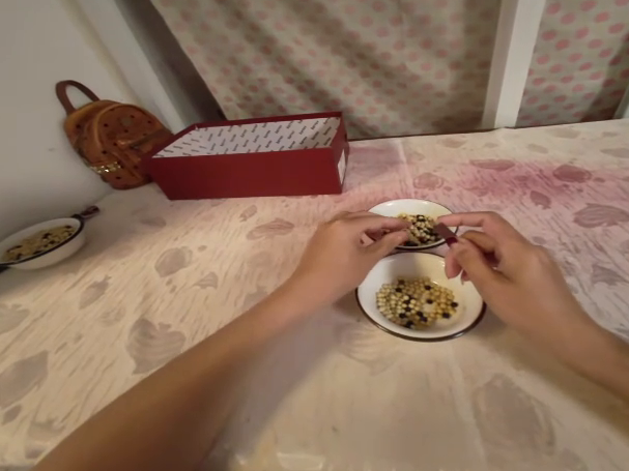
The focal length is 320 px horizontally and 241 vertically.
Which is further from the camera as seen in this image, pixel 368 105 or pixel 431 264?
pixel 368 105

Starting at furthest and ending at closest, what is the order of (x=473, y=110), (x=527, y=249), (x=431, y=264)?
(x=473, y=110) → (x=431, y=264) → (x=527, y=249)

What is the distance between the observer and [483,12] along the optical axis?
1.690 feet

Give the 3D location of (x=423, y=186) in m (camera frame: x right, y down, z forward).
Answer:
(0.177, -0.107, 0.505)

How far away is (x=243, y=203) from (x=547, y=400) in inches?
18.56

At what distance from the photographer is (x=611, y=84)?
61.8 cm

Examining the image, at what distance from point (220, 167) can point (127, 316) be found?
294 mm

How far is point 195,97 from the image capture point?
0.860 meters

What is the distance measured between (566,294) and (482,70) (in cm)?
70.5

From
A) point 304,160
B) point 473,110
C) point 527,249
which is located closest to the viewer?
point 527,249

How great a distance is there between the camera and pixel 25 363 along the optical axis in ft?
1.273

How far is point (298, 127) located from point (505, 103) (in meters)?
0.440

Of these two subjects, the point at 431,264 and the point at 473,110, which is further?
the point at 473,110

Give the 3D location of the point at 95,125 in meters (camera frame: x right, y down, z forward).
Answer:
(-0.400, -0.267, 0.569)

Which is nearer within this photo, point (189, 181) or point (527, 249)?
point (527, 249)

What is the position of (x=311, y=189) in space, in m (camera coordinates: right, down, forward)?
(-0.005, -0.104, 0.534)

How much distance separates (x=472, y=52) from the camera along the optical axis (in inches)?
23.18

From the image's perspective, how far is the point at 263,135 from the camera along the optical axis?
25.66 inches

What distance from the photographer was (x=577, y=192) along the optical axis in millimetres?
435

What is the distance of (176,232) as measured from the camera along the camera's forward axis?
1.700 feet

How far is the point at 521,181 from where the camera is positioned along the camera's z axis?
1.561ft

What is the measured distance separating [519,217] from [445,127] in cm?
53.0

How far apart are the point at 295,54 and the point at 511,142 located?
1.743ft
